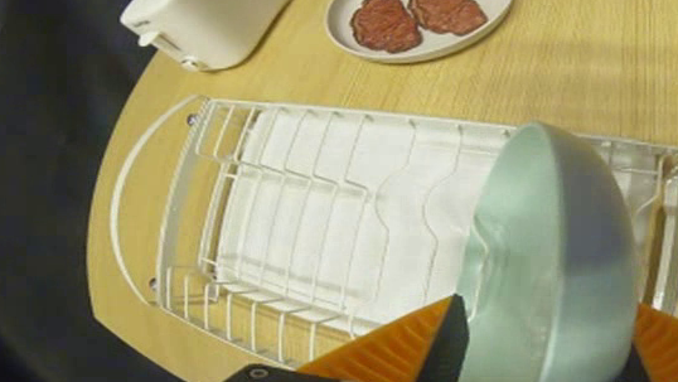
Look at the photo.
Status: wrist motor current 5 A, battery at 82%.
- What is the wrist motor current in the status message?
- The wrist motor current is 5 A.
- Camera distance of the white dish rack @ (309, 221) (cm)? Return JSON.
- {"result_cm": 32.7}
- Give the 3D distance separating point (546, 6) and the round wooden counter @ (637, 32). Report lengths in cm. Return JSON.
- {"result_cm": 9.3}
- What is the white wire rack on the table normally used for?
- Holding dishes while they dry
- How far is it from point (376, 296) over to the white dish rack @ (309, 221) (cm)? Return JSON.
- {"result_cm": 9.3}
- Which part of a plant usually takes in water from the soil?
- The roots
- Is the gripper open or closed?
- It is open, with its fingers apart on either side of the bowl.
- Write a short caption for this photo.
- A pale green bowl is at a white wire rack on a wooden table, with orange gripper fingers nearby.
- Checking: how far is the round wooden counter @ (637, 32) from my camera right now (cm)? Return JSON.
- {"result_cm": 19.2}
